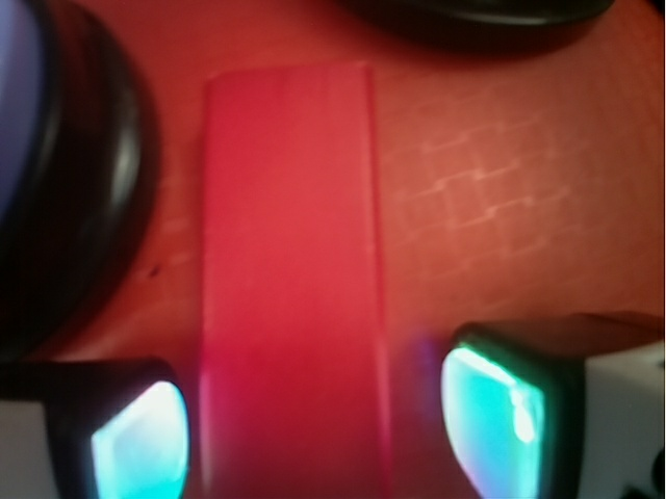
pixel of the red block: (292, 280)
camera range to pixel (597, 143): 6.5 cm
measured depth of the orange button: not in this picture
